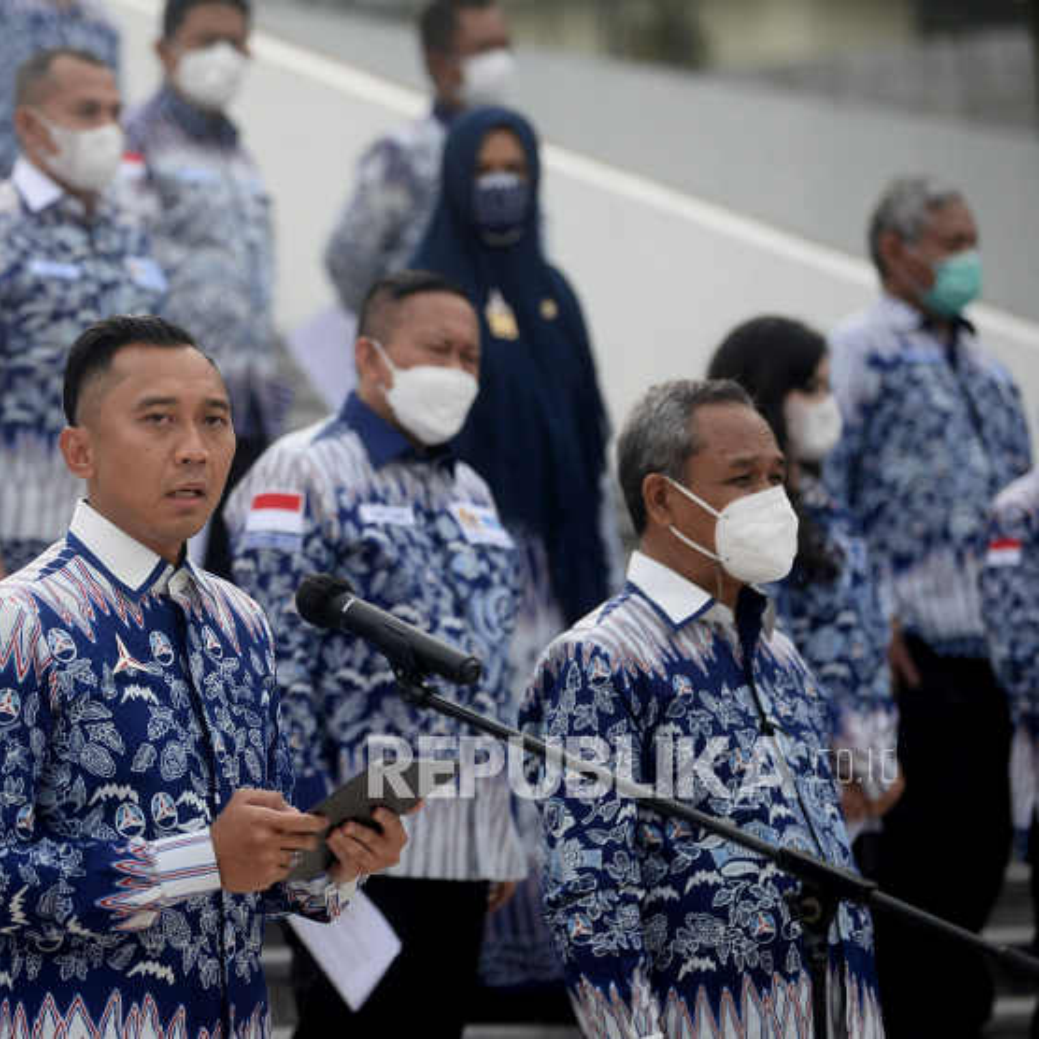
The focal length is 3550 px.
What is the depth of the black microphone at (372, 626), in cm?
489.1
